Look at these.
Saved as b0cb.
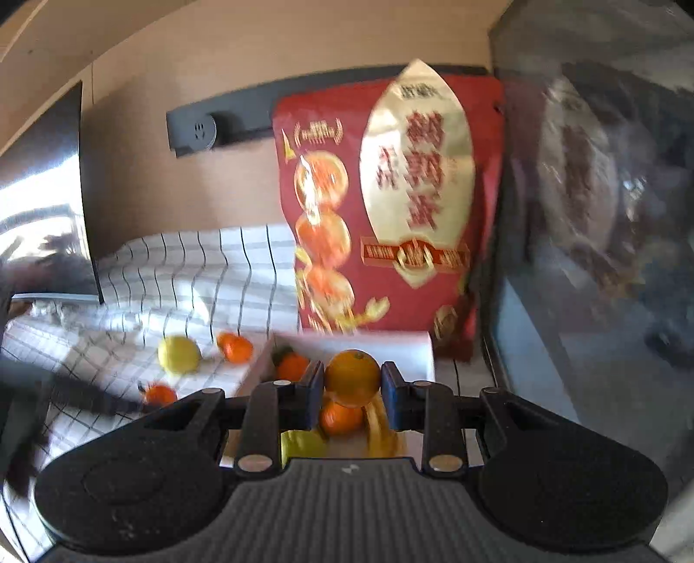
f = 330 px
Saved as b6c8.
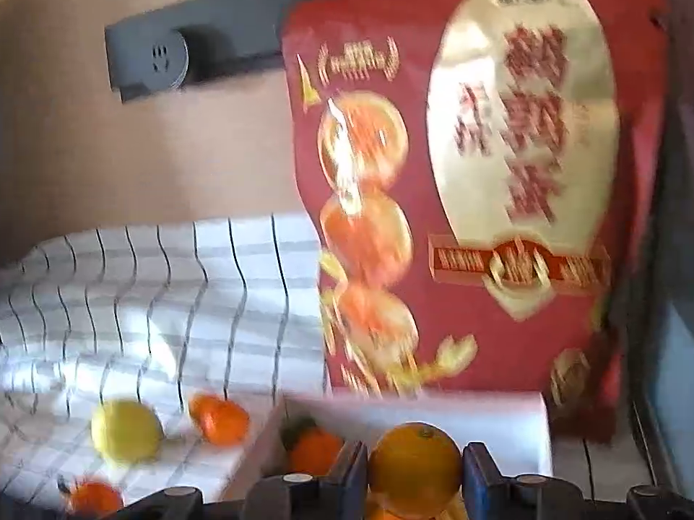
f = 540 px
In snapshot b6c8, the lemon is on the left.
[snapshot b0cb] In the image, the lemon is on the left.
